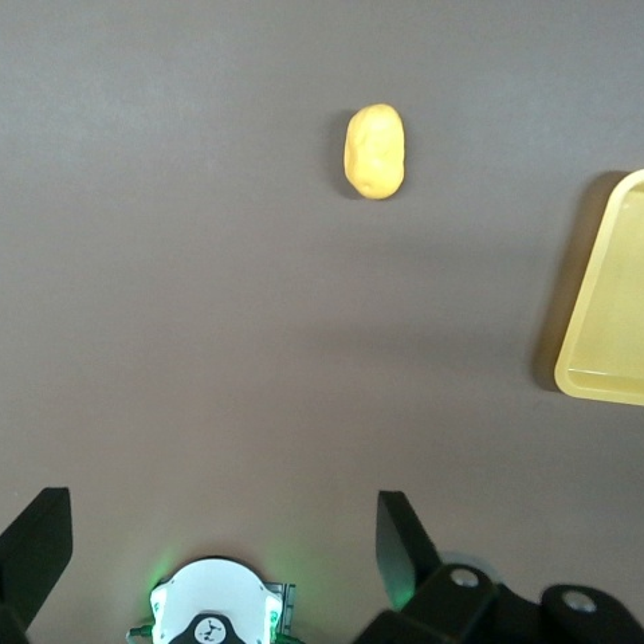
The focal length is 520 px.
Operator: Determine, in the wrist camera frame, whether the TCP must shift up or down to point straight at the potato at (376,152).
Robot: Up.
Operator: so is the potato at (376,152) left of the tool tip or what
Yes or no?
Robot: No.
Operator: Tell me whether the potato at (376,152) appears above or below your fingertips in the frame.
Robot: Above.
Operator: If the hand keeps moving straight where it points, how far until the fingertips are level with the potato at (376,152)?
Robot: 14.6 inches.
